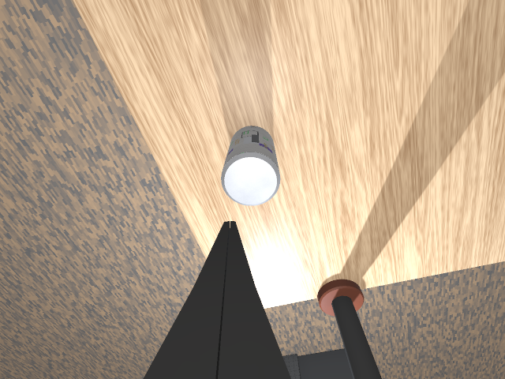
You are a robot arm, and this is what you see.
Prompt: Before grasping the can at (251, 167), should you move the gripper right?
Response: yes

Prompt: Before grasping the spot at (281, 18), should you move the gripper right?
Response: yes

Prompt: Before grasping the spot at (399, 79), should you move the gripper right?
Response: yes

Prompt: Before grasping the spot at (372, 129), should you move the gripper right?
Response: yes

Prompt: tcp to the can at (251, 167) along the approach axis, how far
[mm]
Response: 111 mm

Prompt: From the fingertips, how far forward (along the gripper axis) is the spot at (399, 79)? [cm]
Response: 22.5 cm

